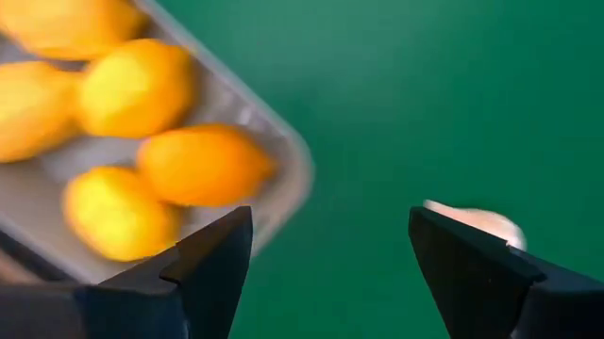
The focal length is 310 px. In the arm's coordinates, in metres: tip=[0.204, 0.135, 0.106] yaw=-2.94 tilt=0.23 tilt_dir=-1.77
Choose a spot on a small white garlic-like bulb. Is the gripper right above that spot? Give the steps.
Small white garlic-like bulb: pixel (485, 220)
Where the gripper would land: (305, 178)
Error right in the image ≈ 0.128 m
Error up in the image ≈ -0.030 m
Image right, in the arm's axes = (cos(yaw), sin(yaw)) = (cos(-2.94), sin(-2.94)) = (-0.980, -0.200)
Image up, in the arm's axes = (-sin(yaw), cos(yaw)) = (0.200, -0.980)
Move = error right × image right + error up × image up = 0.128 × (-0.980, -0.200) + (-0.030) × (0.200, -0.980) = (-0.131, 0.004) m
New position = tip + move = (0.204, 0.135) + (-0.131, 0.004) = (0.073, 0.139) m
Length of the move = √((-0.131)² + 0.004²) = 0.131 m
Lined up (within 0.02 m)? 0.131 ≥ 0.02, so no
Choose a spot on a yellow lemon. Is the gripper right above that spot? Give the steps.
Yellow lemon: pixel (125, 224)
Where the gripper would land: (305, 178)
Error right in the image ≈ -0.104 m
Error up in the image ≈ -0.016 m
Image right, in the arm's axes = (cos(yaw), sin(yaw)) = (cos(-2.94), sin(-2.94)) = (-0.980, -0.200)
Image up, in the arm's axes = (-sin(yaw), cos(yaw)) = (0.200, -0.980)
Move = error right × image right + error up × image up = -0.104 × (-0.980, -0.200) + (-0.016) × (0.200, -0.980) = (0.099, 0.036) m
New position = tip + move = (0.204, 0.135) + (0.099, 0.036) = (0.303, 0.171) m
Length of the move = √(0.099² + 0.036²) = 0.105 m
Lined up (within 0.02 m)? 0.105 ≥ 0.02, so no
